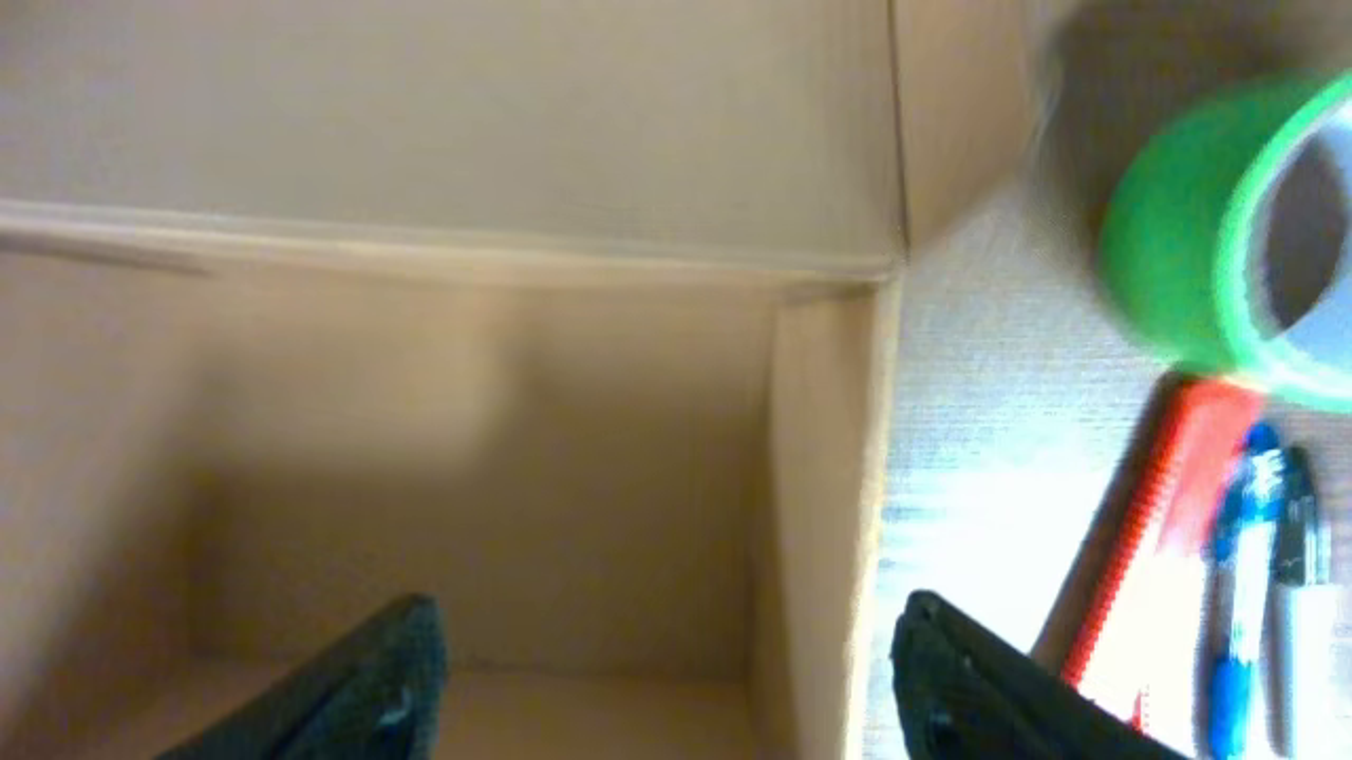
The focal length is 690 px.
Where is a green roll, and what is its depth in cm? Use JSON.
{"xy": [1228, 224], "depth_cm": 17.0}
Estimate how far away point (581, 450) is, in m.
0.23
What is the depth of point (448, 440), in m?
0.23
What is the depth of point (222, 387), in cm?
22.6
